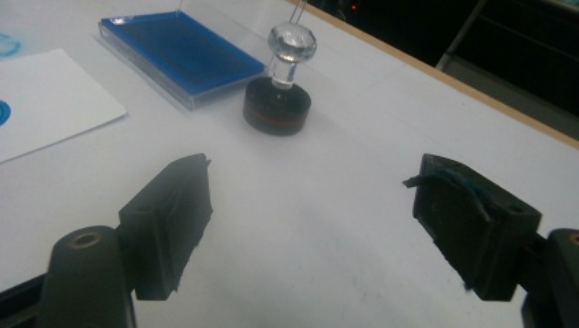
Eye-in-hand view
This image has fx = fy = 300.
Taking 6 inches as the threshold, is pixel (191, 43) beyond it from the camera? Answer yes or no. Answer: Yes.
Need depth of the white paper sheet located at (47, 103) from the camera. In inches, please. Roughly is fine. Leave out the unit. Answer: 8
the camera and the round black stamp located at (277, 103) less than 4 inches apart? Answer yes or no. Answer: No.
